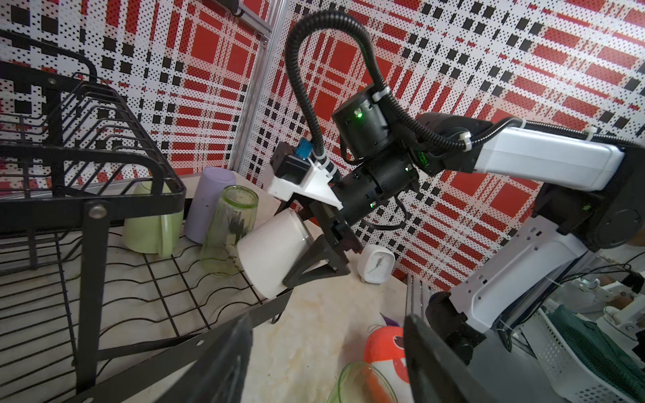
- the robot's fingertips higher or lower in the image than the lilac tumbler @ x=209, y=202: Lower
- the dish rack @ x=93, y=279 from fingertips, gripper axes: Left 15.9 cm, down 2.7 cm and forward 5.3 cm
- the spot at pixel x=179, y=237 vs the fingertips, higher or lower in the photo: Higher
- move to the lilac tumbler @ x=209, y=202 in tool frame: Left 22.2 cm, down 11.1 cm and forward 31.9 cm
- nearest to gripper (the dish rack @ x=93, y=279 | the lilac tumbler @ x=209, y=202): The dish rack
